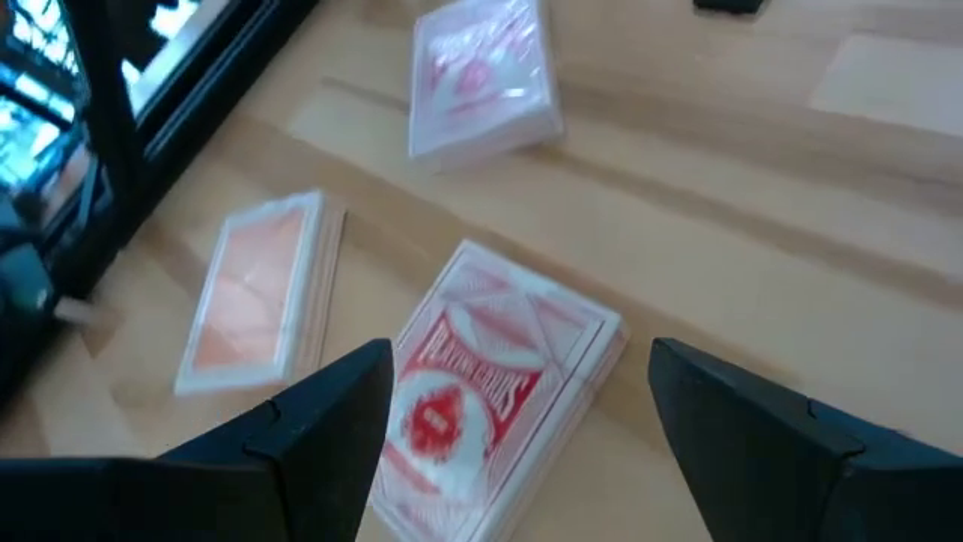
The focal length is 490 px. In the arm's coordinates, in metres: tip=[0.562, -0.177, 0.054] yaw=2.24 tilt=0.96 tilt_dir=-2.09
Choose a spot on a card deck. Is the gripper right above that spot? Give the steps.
Card deck: at (489, 383)
Where the gripper would land: (602, 412)
Gap right in the picture ~ -0.030 m
Gap up in the picture ~ 0.009 m
Picture right, in the arm's axes = (cos(yaw), sin(yaw)) = (cos(2.24), sin(2.24)) = (-0.620, 0.784)
Picture up, in the arm's axes = (-sin(yaw), cos(yaw)) = (-0.784, -0.620)
Move = gap right * picture right + gap up * picture up = -0.030 * (-0.620, 0.784) + 0.009 * (-0.784, -0.620) = (0.012, -0.029) m
New position = tip + move = (0.562, -0.177) + (0.012, -0.029) = (0.574, -0.206) m
Distance to move = sqrt(0.012**2 + (-0.029)**2) = 0.031 m
Lined up (within 0.02 m)? 0.031 >= 0.02, so no
